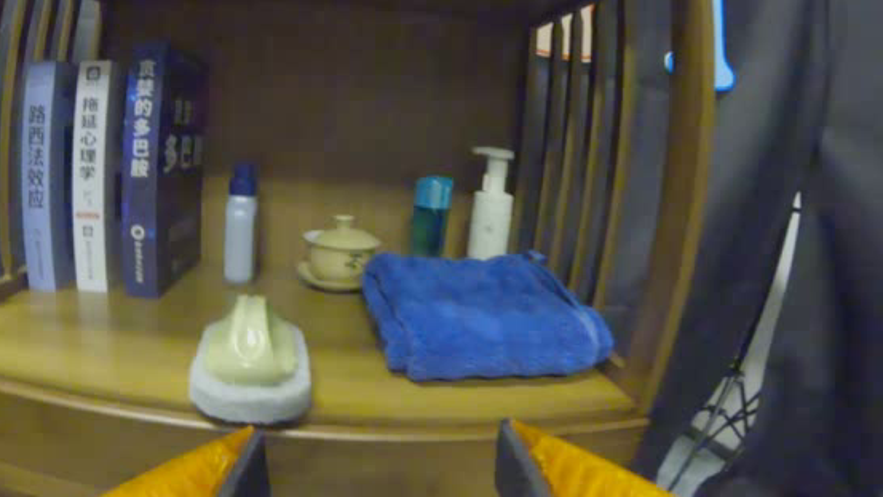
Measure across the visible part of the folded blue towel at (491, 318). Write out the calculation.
Real span: about 17.3 cm
Edges: (371, 318), (602, 318)
Apparent span = 602 - 371 = 231 px
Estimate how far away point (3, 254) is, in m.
0.40
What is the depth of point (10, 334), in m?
0.32
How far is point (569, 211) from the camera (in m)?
0.47
